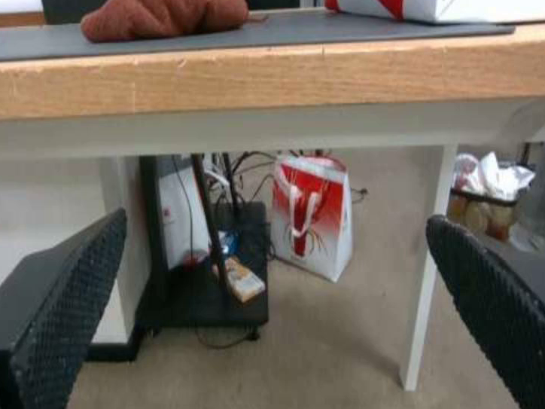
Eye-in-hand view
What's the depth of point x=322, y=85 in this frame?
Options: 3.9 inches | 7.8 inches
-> 7.8 inches
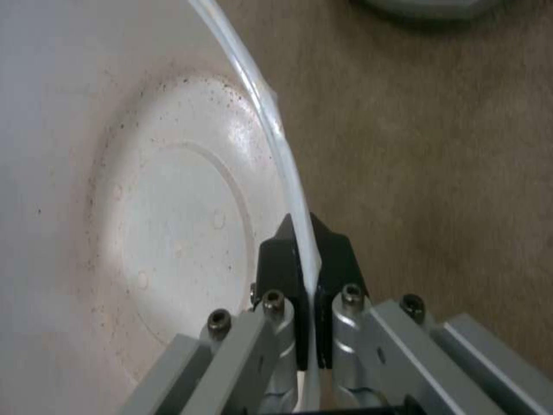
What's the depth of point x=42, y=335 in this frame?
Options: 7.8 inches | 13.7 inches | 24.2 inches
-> 7.8 inches
